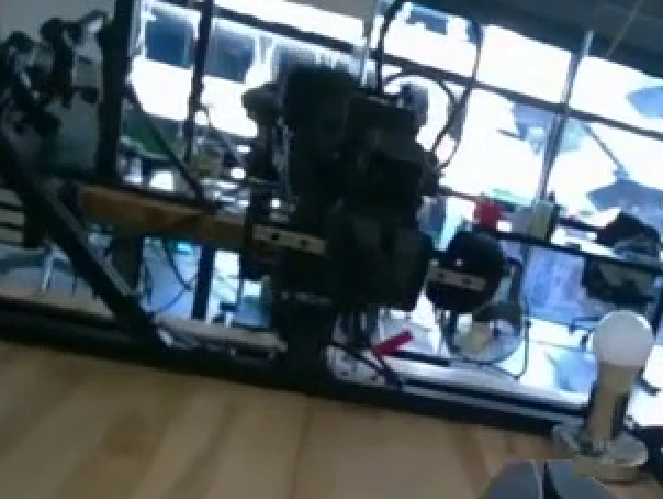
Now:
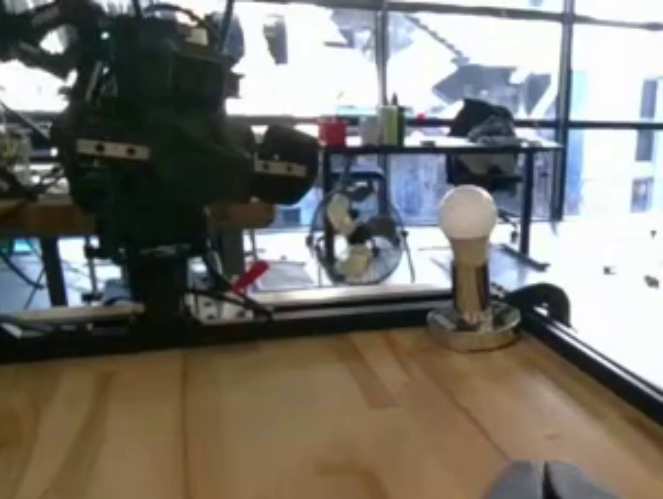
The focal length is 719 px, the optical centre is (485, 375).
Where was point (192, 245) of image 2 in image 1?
[346, 302]
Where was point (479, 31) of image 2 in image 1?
[646, 152]
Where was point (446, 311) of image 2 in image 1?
[574, 429]
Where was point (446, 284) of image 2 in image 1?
[573, 398]
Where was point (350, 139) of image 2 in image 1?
[501, 223]
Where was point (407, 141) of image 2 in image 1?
[553, 238]
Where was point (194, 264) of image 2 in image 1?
[342, 318]
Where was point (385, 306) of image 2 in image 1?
[511, 406]
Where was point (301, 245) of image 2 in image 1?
[429, 310]
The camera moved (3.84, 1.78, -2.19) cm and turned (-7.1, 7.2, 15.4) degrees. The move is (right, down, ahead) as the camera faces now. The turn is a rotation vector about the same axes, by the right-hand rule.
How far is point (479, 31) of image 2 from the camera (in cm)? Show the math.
Match in image 1: (646, 152)
Lens distortion: small
Corrected for the turn = (646, 152) rotated by (7.1, -7.2, -15.4) degrees = (481, 31)
Parallax in x = 481 − 479 = 2 px, too small to triangulate
Depth ≈ 457.9 cm
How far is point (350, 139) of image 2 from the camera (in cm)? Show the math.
Match in image 1: (501, 223)
Lens distortion: small
Corrected for the turn = (501, 223) rotated by (7.1, -7.2, -15.4) degrees = (355, 140)
Parallax in x = 355 − 350 = 5 px, too small to triangulate
Depth ≈ 432.0 cm
